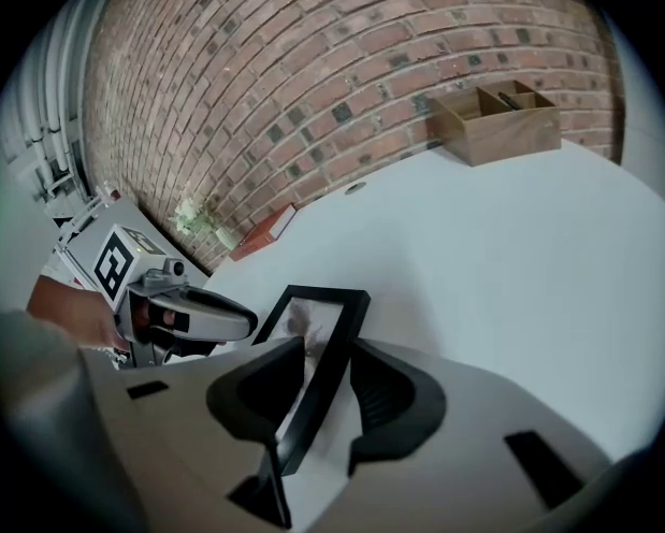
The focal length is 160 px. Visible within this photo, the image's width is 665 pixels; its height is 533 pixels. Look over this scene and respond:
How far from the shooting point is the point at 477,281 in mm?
101

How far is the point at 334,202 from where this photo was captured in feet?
1.24

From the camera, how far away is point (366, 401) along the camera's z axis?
0.284 ft

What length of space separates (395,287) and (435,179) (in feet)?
0.67

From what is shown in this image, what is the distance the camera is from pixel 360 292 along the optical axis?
14.1cm

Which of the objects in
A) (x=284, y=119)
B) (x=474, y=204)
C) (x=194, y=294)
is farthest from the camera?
(x=284, y=119)

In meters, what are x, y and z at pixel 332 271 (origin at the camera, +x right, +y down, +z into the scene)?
(0.000, 0.006, 0.207)

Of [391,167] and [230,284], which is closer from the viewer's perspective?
[391,167]

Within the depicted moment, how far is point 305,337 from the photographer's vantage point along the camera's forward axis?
142mm

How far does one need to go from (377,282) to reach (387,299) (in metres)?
0.02

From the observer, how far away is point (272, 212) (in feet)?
1.83

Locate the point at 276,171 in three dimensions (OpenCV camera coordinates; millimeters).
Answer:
(-171, -290, 439)

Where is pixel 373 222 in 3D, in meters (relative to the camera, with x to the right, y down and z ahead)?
(0.060, -0.064, 0.230)

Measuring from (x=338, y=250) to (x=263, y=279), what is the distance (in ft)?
0.56

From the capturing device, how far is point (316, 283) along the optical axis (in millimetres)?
209

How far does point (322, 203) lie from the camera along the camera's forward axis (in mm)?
424

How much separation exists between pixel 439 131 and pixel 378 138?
143 mm

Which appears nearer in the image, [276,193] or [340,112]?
[340,112]

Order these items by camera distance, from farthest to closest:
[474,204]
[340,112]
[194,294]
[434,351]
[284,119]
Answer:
[284,119]
[340,112]
[194,294]
[474,204]
[434,351]

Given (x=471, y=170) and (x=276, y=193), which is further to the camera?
(x=276, y=193)

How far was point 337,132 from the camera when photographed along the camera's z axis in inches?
13.15

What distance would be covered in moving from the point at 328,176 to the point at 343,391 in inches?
18.76

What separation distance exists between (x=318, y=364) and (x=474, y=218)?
7.96 inches
